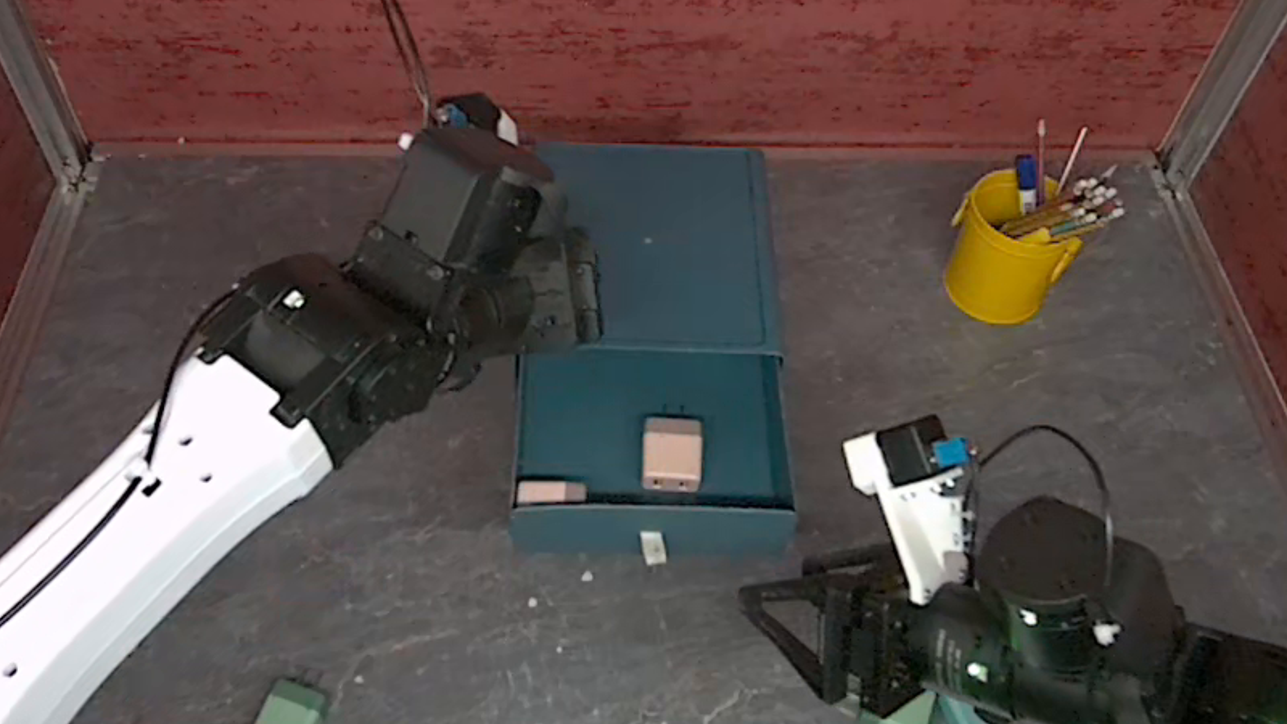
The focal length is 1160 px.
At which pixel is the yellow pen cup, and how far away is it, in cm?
(998, 275), 105.9 cm
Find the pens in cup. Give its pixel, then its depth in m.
(1067, 201), 0.972 m
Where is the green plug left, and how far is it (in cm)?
(291, 719), 84.2 cm
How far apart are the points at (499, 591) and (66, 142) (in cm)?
69.1
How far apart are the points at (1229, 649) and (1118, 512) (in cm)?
47.1
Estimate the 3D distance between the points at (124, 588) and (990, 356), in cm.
85.8
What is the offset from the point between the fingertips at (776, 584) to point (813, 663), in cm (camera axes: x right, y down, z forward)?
0.9, 2.5, -6.3
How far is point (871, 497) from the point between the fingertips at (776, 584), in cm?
10.2
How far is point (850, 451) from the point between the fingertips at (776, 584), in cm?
10.9
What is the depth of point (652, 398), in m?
0.829
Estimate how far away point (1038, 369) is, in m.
1.070
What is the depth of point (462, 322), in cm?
55.6
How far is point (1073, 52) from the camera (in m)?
1.176
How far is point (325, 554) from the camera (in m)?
0.945
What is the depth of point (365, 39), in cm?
116.0
